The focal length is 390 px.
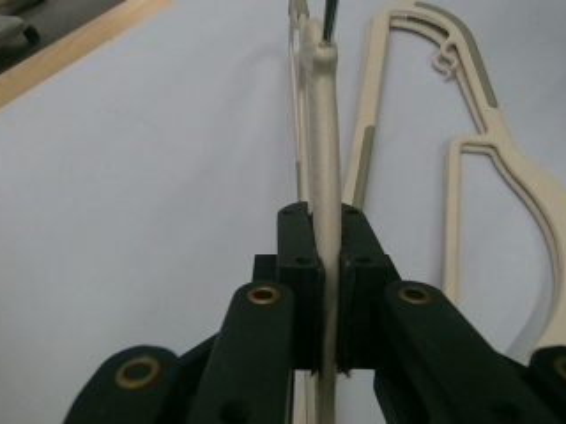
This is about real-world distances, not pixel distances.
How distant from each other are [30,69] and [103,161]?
20.1 centimetres

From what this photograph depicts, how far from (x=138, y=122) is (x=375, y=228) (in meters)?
0.197

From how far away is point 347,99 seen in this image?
27.4 centimetres

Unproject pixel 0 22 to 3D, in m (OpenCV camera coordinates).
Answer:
(-1.061, -0.716, 1.418)

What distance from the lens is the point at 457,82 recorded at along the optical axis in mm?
268

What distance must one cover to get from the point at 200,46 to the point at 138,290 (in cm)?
22.3

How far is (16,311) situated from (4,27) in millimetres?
1667

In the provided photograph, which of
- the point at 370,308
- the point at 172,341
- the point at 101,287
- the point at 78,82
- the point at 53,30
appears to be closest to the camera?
the point at 370,308

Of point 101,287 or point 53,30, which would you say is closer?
point 101,287

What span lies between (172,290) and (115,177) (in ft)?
0.336

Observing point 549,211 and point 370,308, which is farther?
point 549,211

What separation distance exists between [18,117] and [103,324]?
221 millimetres

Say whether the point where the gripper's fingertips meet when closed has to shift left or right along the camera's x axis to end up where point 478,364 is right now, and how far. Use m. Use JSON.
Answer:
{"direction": "right", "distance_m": 0.018}

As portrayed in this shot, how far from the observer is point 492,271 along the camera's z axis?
0.195m

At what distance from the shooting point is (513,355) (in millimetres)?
174

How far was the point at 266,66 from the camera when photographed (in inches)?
12.09

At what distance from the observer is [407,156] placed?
0.240 m

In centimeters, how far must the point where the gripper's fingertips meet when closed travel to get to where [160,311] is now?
13.2

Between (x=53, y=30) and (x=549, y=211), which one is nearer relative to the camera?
(x=549, y=211)

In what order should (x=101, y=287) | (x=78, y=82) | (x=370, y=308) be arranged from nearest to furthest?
(x=370, y=308) → (x=101, y=287) → (x=78, y=82)

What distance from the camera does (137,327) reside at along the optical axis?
0.207 metres

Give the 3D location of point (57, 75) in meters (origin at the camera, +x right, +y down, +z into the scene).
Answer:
(-0.206, -0.125, 0.346)

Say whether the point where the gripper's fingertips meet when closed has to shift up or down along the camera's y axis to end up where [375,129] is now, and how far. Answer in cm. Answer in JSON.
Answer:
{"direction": "up", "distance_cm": 6.2}

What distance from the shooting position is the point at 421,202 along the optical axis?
0.729 ft

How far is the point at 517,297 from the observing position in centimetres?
18.7

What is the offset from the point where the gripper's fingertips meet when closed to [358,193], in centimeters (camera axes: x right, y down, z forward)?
(3.6, -1.8, 11.5)

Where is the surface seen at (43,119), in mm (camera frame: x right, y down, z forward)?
(-200, -78, 315)
